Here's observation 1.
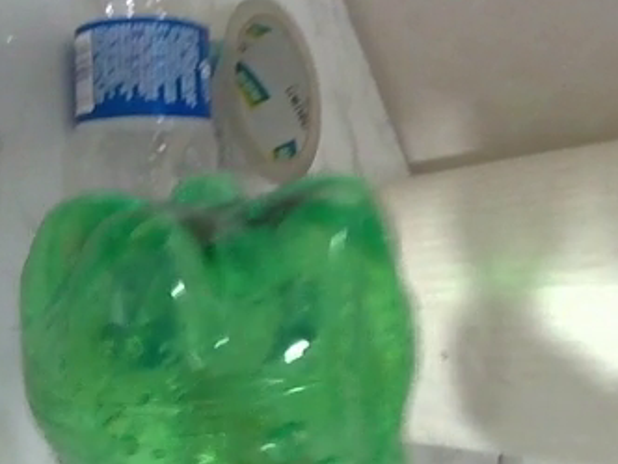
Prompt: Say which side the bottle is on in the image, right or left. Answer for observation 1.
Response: left

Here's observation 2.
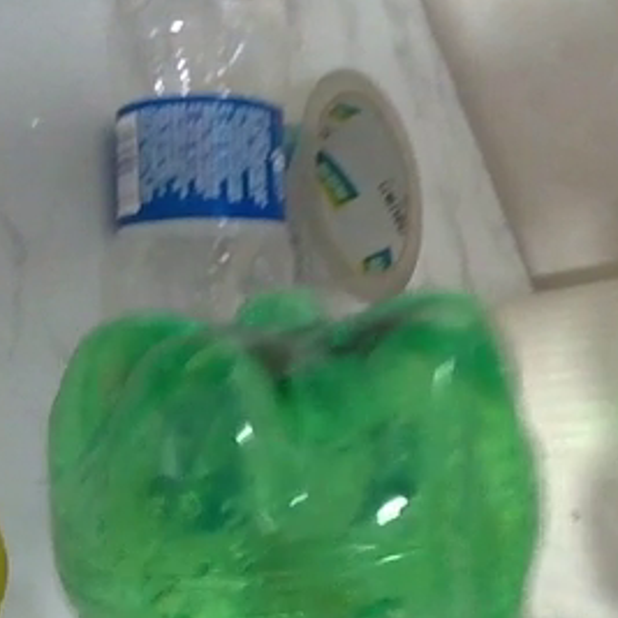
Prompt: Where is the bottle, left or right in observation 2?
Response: left

